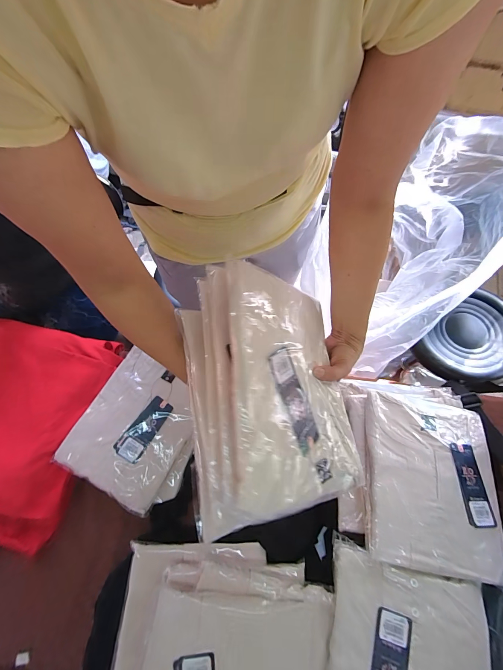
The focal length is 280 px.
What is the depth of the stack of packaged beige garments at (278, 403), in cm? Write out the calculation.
Edges: (242, 261), (267, 522)
Physical size ≈ 36.0 cm
Size in pixels = √((267 - 242)² + (522 - 261)²) = 262 px
Depth = focal length × physical size / size in pixels = 280 × 36.0 / 262 = 38.5 cm
